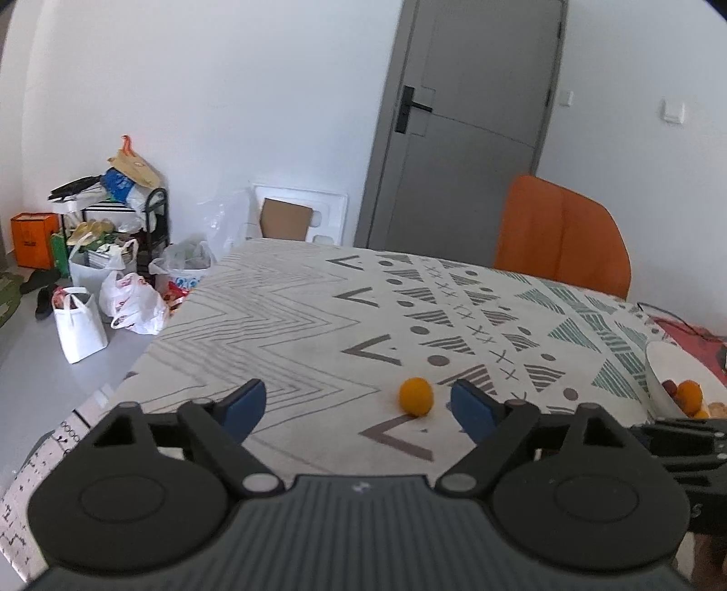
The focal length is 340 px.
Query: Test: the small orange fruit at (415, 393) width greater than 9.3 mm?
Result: yes
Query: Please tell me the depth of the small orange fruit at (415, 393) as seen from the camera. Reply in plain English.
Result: The z-distance from the camera to the small orange fruit at (415, 393) is 210 mm.
